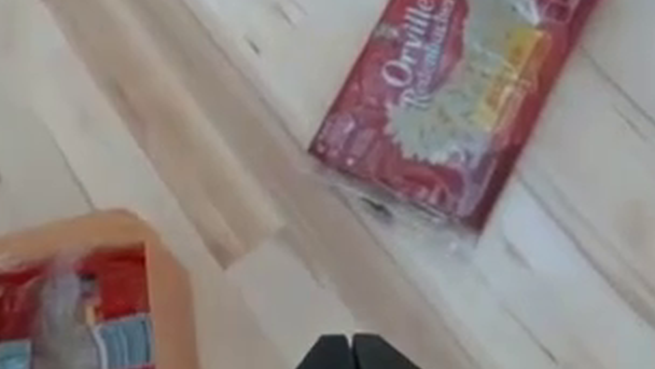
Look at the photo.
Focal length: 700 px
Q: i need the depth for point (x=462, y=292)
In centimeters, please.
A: Its depth is about 36.3 centimeters.
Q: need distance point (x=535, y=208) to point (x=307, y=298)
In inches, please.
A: About 5.0 inches, straight-line.
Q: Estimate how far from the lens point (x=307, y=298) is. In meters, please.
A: I'd estimate 0.377 meters.
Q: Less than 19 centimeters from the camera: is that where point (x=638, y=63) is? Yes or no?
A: No
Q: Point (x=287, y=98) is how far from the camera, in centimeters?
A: Point (x=287, y=98) sits about 42.0 centimeters away.
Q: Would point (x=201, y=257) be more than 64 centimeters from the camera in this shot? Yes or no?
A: No
